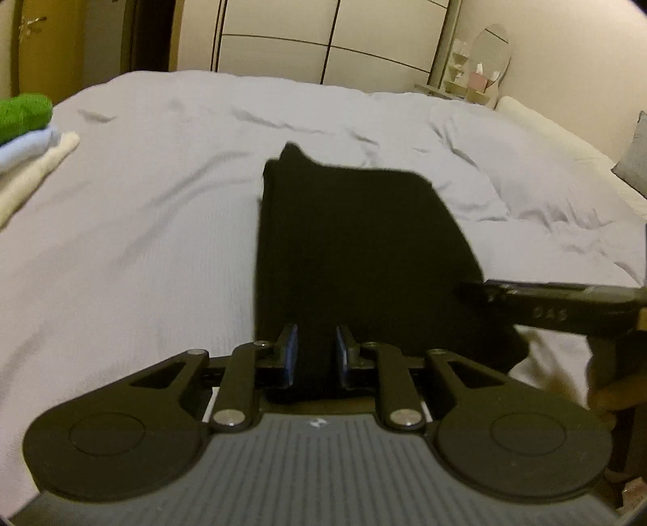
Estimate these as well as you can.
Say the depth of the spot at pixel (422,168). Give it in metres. 0.565 m.
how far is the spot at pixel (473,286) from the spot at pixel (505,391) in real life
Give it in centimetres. About 15.0 cm.
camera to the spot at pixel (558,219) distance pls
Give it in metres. Roughly 0.526 m.
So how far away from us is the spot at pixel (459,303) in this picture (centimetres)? 19.8 cm from the camera.
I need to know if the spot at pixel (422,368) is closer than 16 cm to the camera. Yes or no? Yes.
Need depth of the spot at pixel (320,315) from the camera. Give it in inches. 7.1 in, roughly.
